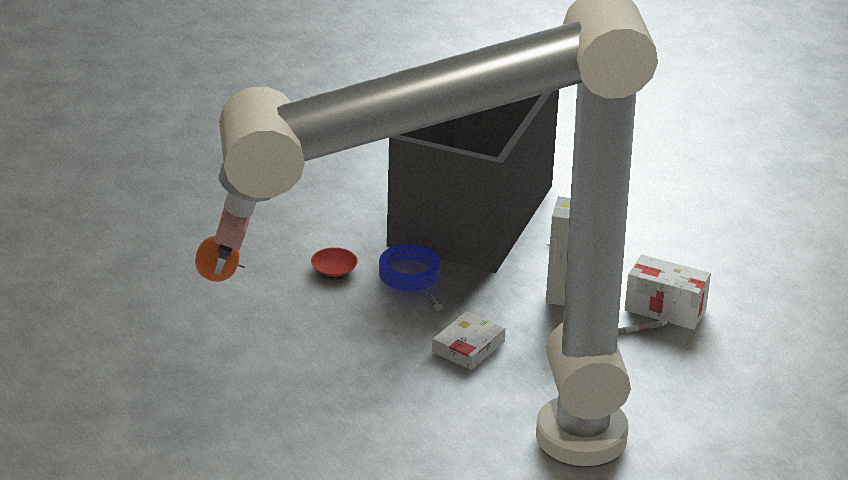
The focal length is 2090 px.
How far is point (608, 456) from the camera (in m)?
3.129
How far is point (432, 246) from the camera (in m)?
3.562
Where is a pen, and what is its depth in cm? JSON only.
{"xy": [641, 327], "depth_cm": 341.2}
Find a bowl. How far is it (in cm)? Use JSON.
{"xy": [334, 261], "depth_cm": 355.1}
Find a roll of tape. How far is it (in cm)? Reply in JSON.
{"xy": [409, 279], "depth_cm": 348.1}
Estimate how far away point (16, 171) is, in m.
3.764
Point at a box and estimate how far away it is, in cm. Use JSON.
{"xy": [667, 291], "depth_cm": 340.7}
